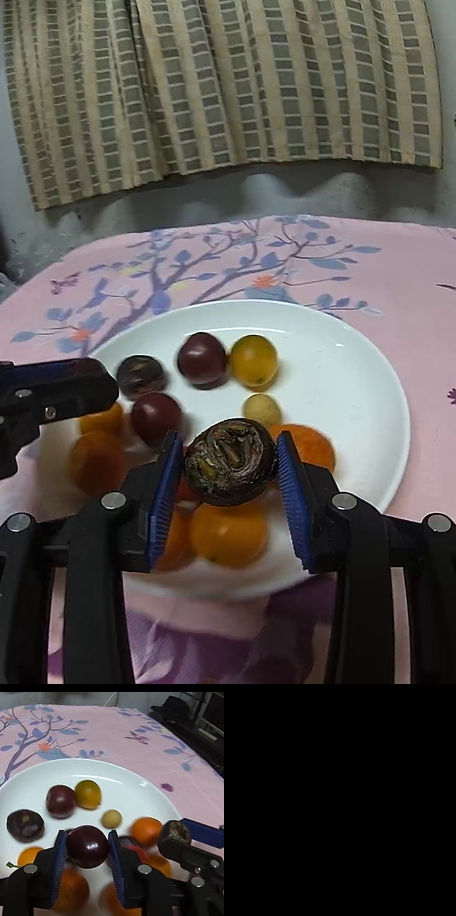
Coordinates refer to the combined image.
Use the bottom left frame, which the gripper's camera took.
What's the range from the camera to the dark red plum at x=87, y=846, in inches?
~4.2 in

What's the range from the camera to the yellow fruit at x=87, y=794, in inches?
~9.2 in

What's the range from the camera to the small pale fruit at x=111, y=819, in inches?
~8.7 in

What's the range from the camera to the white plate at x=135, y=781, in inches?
~11.1 in

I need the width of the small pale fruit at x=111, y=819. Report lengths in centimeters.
~2.7 cm

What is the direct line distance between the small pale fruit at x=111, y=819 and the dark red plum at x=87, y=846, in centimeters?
~11.8 cm

